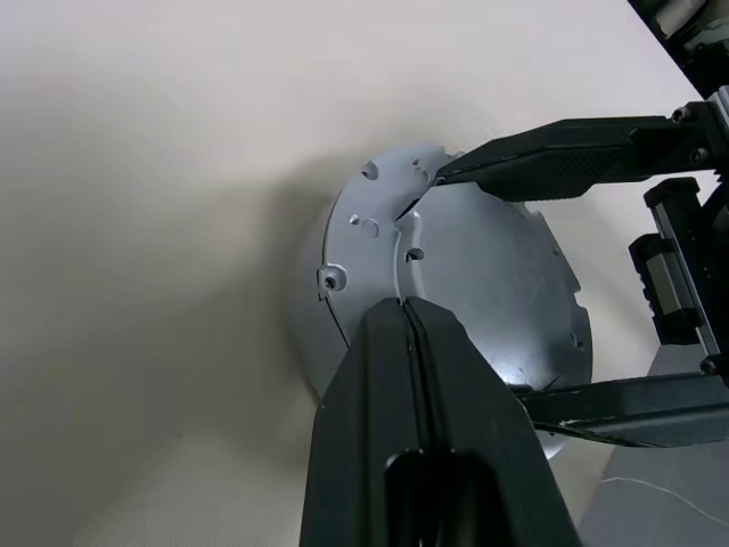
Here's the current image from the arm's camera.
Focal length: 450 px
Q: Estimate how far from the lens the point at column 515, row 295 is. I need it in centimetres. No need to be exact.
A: 13
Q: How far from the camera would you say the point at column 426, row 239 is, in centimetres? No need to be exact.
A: 12
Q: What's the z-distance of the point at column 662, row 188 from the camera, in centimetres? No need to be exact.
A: 14
